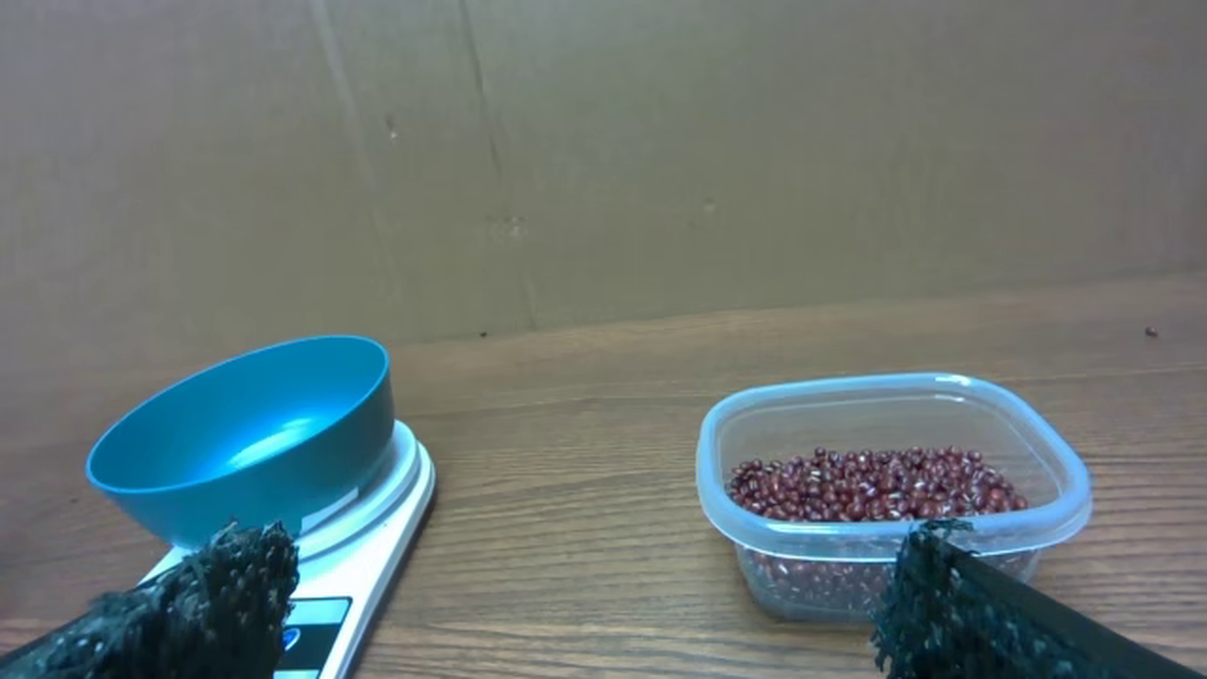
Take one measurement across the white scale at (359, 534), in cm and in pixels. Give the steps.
Physical size ≈ 5.7 cm
Edge pixels: (302, 533), (390, 576)
Size in pixels = √((390 − 302)² + (576 − 533)²) = 98 px
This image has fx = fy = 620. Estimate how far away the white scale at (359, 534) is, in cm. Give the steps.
Depth = focal length × physical size / size in pixels = 620 × 5.7 / 98 = 36.1 cm
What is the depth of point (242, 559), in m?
0.081
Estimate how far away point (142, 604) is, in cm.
6.6
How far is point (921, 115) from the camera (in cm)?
51.5
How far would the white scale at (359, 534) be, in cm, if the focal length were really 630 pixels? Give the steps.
Depth = focal length × physical size / size in pixels = 630 × 5.7 / 98 = 36.6 cm
